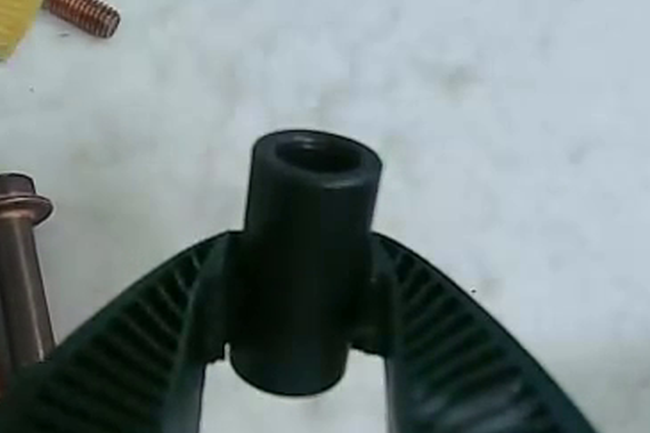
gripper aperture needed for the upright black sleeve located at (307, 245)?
0.8 inches

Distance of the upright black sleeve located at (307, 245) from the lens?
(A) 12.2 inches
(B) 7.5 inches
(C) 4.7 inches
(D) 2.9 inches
(C)

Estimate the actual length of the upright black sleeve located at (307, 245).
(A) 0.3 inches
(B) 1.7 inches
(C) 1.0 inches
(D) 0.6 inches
(B)

